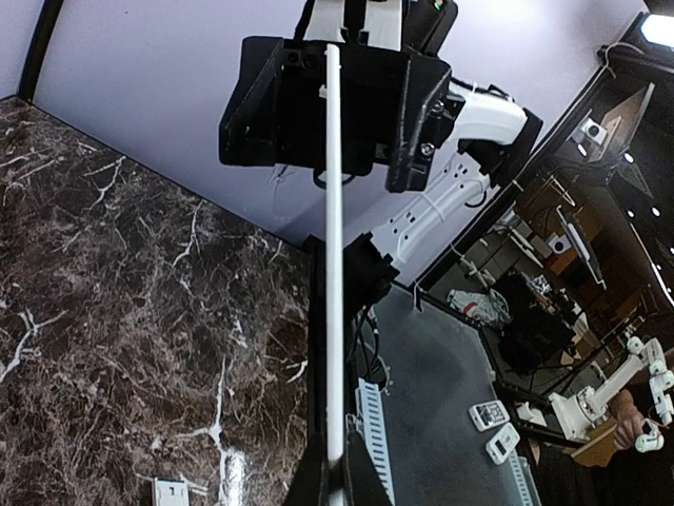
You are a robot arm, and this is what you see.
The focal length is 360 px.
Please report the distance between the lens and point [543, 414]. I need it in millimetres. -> 757
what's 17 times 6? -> 102
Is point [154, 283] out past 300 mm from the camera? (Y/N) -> Y
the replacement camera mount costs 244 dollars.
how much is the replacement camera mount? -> it costs 244 dollars.
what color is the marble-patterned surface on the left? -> dark brown with pale veins
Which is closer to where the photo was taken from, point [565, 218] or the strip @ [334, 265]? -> strip @ [334, 265]
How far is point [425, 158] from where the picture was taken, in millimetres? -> 167
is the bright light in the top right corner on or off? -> on
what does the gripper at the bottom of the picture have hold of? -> it's holding a long, thin white stick.
